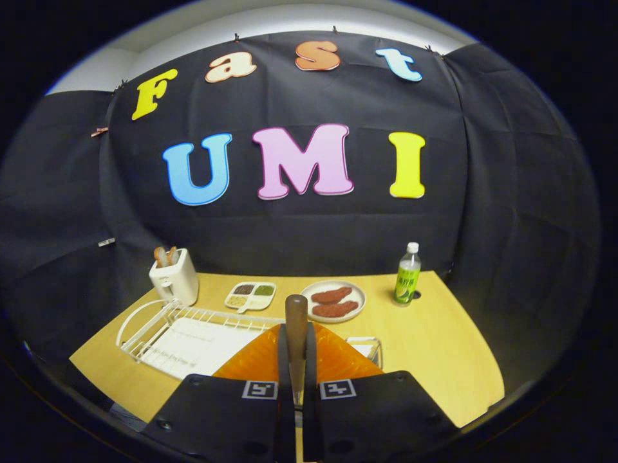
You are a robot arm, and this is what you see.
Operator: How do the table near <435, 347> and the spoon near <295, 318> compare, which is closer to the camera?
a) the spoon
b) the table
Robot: a
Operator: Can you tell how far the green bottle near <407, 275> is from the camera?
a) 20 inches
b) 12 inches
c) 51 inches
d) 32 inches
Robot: a
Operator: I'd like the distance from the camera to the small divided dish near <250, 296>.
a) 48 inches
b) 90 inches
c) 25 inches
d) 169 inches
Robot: c
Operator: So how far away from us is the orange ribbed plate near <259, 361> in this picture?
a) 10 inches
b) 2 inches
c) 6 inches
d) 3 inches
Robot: d
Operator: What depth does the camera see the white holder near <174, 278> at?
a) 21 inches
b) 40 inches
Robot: a
